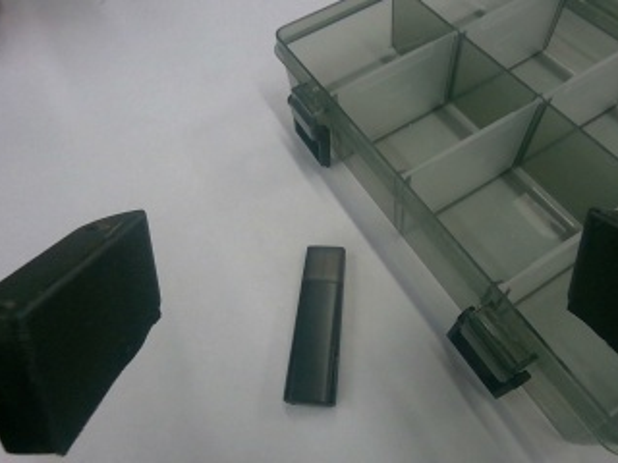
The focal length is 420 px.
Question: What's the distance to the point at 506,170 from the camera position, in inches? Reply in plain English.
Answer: Seen from the camera, the point at 506,170 lies at a depth of 7.1 inches.

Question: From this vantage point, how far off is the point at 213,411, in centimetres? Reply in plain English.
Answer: The estimated depth of the point at 213,411 from the camera is 15.5 centimetres.

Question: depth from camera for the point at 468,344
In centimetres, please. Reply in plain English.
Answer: The camera sees the point at 468,344 at a depth of 13.7 centimetres.

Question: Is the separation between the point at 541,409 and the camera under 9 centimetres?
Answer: No.

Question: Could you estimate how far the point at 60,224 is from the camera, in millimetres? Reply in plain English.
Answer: Looking through the camera, the point at 60,224 is about 207 millimetres away.

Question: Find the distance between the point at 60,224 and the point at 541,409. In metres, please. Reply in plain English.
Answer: A straight line from the point at 60,224 to the point at 541,409 would be 0.218 metres long.

